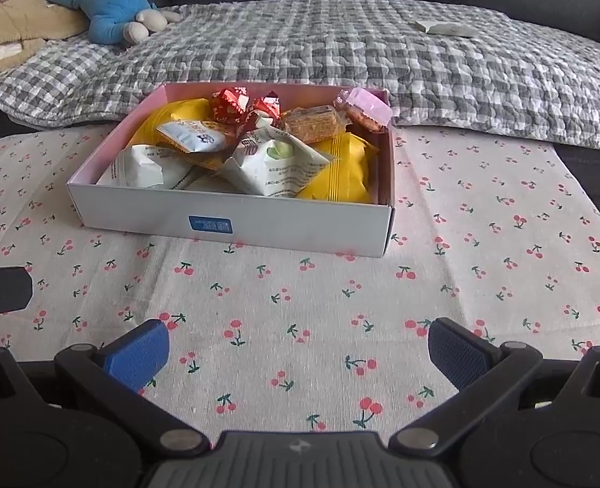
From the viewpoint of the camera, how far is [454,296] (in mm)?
248

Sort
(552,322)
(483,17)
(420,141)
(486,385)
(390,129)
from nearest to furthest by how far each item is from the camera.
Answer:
(486,385) → (552,322) → (390,129) → (420,141) → (483,17)

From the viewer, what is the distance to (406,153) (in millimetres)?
380

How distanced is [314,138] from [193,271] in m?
0.134

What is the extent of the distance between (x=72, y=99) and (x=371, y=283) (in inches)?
18.70

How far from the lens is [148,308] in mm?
243

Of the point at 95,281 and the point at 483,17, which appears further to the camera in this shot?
the point at 483,17

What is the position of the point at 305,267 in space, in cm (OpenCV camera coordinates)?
(0.4, 1.6, 27.2)

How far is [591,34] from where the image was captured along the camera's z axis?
702 millimetres

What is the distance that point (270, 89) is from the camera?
0.397 meters

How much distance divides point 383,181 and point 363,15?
1.410ft

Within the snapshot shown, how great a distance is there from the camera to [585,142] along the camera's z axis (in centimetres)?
38.4

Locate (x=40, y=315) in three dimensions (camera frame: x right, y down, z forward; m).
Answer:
(-0.189, 0.054, 0.245)

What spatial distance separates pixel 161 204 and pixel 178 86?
202 mm

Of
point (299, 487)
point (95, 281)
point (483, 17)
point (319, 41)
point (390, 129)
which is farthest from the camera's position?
point (483, 17)

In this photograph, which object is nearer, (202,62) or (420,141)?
(420,141)

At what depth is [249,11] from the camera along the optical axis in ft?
2.228

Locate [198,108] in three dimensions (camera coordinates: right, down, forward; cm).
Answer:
(-10.0, -13.2, 37.0)

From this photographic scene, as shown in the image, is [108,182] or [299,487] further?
[108,182]

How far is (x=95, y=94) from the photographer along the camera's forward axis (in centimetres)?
44.9

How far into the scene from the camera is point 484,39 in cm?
46.7

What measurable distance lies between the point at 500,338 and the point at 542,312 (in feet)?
0.143

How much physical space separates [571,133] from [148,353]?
0.488 m
